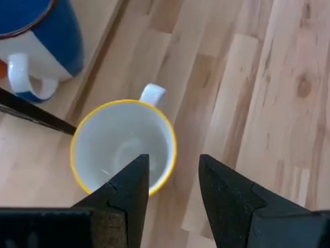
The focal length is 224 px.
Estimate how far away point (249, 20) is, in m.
0.33
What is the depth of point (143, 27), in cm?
33.4
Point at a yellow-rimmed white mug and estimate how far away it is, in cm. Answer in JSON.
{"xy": [122, 146], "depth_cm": 28.1}
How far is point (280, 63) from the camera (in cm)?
31.2
